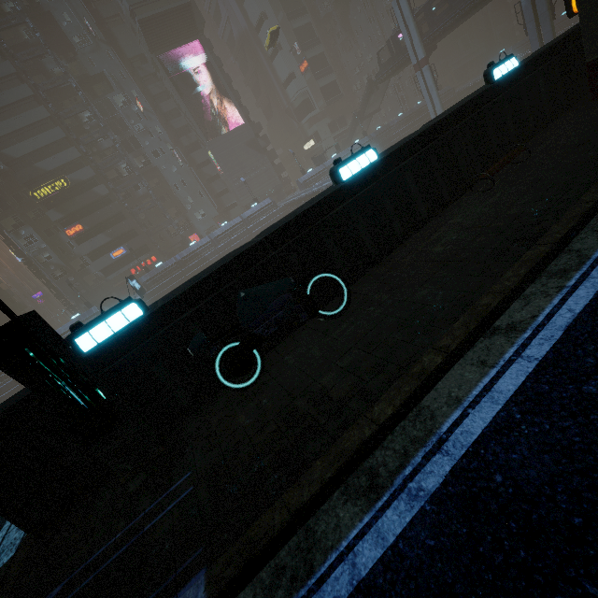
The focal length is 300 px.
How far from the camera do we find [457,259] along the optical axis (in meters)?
5.44

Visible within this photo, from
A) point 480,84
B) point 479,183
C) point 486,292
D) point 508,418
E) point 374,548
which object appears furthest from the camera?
point 480,84

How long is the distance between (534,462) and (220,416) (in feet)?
14.1

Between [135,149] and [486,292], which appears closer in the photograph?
[486,292]

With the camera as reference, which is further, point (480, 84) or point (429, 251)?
point (480, 84)

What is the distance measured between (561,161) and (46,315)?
96.2m

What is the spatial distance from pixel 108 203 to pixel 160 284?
17.3 metres

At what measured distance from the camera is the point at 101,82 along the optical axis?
48.8 m

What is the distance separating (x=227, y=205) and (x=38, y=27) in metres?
36.8

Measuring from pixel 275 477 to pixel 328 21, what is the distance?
101 m

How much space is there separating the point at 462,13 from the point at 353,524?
54.0m

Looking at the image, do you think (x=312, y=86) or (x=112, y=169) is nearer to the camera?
(x=112, y=169)

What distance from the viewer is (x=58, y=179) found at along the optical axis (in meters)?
44.1

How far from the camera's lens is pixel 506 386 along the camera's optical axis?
9.60 ft

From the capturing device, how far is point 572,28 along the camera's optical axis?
10.6m

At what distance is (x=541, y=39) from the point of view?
31.9 m

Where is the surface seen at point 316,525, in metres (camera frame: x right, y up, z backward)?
(0.16, -2.10, -2.77)

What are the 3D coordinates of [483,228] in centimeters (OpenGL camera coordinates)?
(365, 140, -591)

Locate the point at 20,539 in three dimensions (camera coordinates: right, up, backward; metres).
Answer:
(-4.86, -4.19, -5.21)

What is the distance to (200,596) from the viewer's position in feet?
8.96

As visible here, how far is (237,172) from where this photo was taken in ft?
185

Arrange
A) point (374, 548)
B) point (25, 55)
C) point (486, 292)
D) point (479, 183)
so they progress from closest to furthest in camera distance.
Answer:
point (374, 548) < point (486, 292) < point (479, 183) < point (25, 55)

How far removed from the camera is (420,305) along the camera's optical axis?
191 inches
